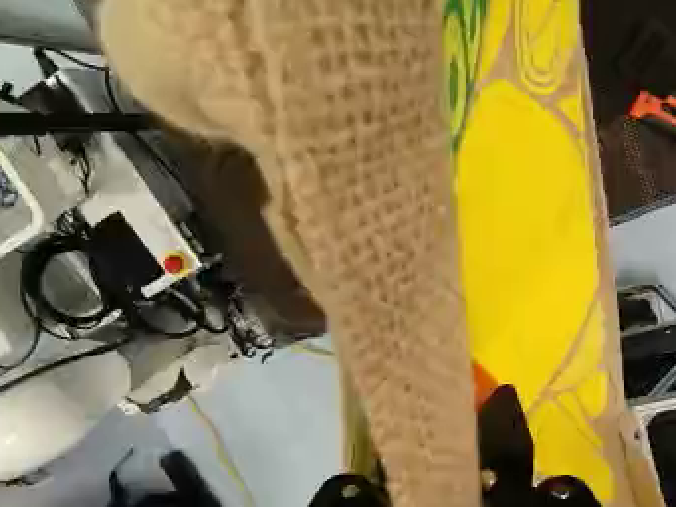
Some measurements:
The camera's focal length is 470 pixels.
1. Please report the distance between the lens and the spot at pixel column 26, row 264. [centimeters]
That's 87.7 centimeters.
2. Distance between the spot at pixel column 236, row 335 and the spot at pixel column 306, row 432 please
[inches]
approx 26.6 inches
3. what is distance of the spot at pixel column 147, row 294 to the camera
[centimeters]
About 86.8 centimeters.
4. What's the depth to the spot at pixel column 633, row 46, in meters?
It's roughly 0.450 meters from the lens.
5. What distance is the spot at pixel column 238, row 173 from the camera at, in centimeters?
63.5 centimeters, roughly.
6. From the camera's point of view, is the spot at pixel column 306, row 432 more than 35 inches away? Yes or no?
Yes
